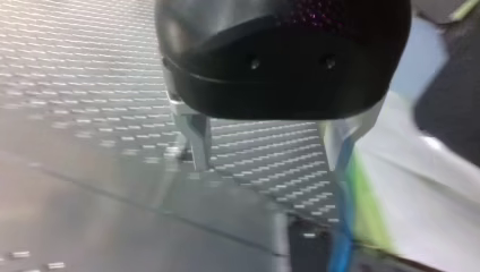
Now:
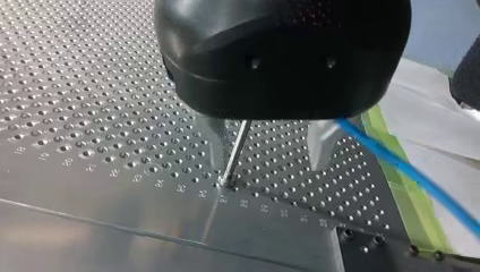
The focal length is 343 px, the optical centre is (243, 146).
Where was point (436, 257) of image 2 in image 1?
[376, 255]
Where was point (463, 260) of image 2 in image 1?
[404, 262]
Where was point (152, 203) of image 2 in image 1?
[103, 158]
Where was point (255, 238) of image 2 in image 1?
[203, 207]
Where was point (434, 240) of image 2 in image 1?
[376, 238]
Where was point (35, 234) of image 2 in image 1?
out of view
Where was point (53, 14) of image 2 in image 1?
out of view
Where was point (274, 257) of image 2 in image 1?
[219, 227]
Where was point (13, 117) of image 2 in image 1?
out of view
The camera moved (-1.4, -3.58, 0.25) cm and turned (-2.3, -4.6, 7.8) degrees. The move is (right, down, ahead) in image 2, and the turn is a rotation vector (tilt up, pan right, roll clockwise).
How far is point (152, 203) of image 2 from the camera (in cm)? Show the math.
Match in image 1: (103, 158)
Lens distortion: small
Corrected for the turn = (103, 158) rotated by (2.3, 4.6, -7.8) degrees = (136, 161)
Shift in y = 161 - 203 = -42 px
Pixels from centre = 161 - 146 = 15 px
Depth = (focal length * move down - pixels from centre * move ahead) / shift = (343 * (-3.58) - 15 * 0.25) / (-42) = (-1227.94 - 3.75) / (-42) = -1231.69 / (-42) = 29.3 cm
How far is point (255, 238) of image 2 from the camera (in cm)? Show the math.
Match in image 1: (203, 207)
Lens distortion: small
Corrected for the turn = (203, 207) rotated by (2.3, 4.6, -7.8) degrees = (238, 196)
Shift in y = 196 - 238 = -42 px
Pixels from centre = 196 - 146 = 50 px
Depth = (focal length * move down - pixels from centre * move ahead) / shift = (343 * (-3.58) - 50 * 0.25) / (-42) = (-1227.94 - 12.5) / (-42) = -1240.44 / (-42) = 29.5 cm
